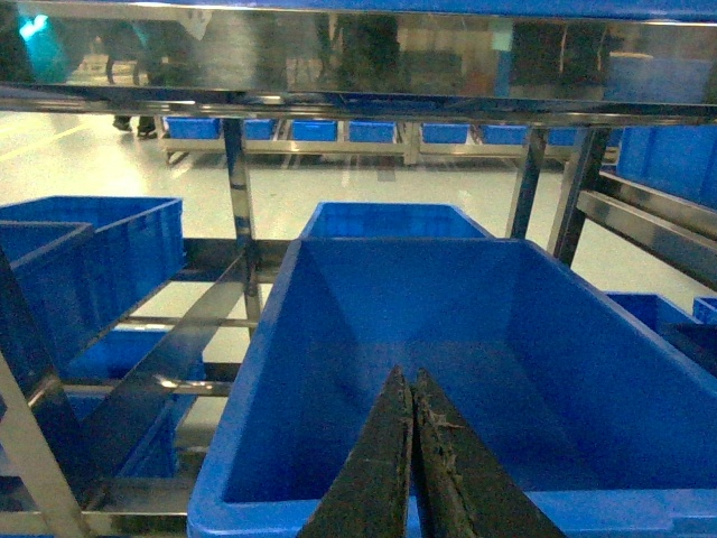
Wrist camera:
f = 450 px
Where along the depth axis is the spot at pixel (484, 376), counting from the camera?
0.624 metres.
Where along the depth axis is the spot at pixel (669, 411), counting from the camera?
0.351 metres.
Where along the depth axis is the spot at pixel (110, 404), counting from the camera?
0.481 metres.
Where along the depth axis is the spot at pixel (347, 328), counting from the camera?
0.687 metres.
